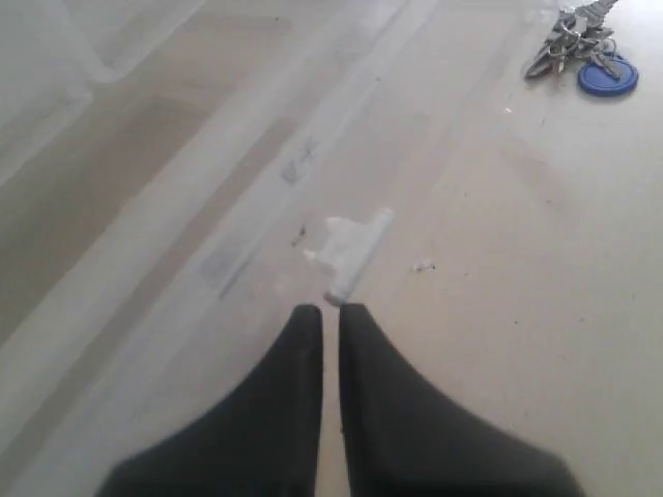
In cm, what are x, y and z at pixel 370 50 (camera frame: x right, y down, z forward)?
(3.0, -13.0, 37.9)

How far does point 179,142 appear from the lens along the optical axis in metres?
0.366

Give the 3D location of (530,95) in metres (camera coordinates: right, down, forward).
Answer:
(0.117, -0.076, 0.300)

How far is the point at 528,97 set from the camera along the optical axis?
0.299 meters

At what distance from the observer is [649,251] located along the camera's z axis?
0.721 feet

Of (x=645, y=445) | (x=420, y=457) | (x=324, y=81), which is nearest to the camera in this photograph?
(x=420, y=457)

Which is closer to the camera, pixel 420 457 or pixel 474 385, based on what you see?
pixel 420 457

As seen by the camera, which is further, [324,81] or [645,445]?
[324,81]

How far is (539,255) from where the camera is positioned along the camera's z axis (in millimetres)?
232

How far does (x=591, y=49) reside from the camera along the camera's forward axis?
1.013 feet

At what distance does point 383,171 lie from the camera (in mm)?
294

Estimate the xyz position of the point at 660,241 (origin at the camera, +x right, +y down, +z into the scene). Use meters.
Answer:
(0.142, 0.007, 0.221)

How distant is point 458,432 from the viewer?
0.063 m

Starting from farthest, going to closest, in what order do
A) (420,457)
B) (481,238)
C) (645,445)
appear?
(481,238) > (645,445) > (420,457)

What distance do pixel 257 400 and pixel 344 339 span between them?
26 mm

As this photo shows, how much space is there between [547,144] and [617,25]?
0.366 ft

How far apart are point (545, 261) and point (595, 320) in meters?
0.033

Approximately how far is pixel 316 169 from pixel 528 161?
0.121 m

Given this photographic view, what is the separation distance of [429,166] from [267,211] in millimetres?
97

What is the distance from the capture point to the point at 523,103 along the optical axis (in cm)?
29.8

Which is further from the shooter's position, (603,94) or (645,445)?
(603,94)

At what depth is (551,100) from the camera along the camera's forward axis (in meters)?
0.293

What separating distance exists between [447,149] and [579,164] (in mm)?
68
